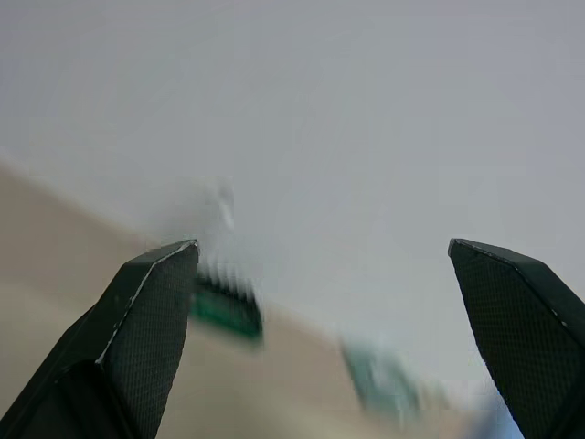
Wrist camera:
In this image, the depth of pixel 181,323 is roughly 8.8cm.
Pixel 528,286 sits 6.9cm from the camera.
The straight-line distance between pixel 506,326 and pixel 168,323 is 7.3cm.
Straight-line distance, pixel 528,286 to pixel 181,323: 7.6cm.
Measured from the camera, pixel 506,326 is 7.6cm away.
